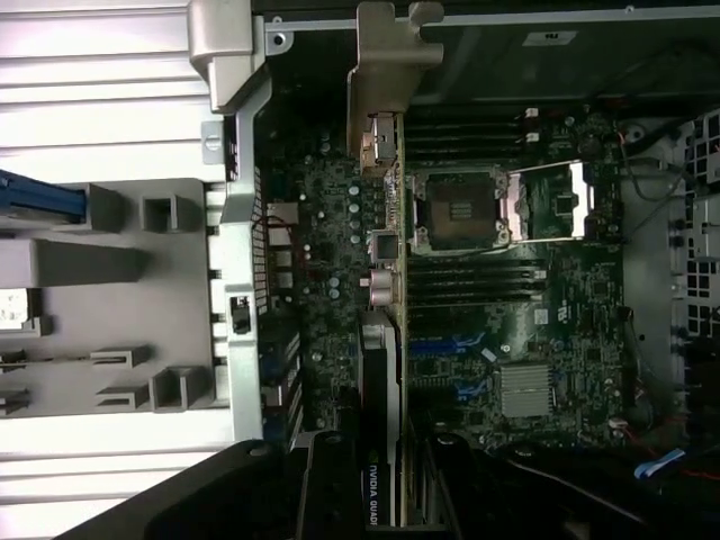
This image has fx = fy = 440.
Prompt: Before I pick it up, is the finned heat sink at (523,388) wider than 10 centimetres?
Response: No

Prompt: Depth estimate for the finned heat sink at (523,388), please. Write numbers in words.
Response: Thirty-eight centimetres

Prompt: If you stretched a string from the finned heat sink at (523,388) straight to the processor socket at (461,207), how long would it be? Write numbers in words.
Response: Seventeen centimetres

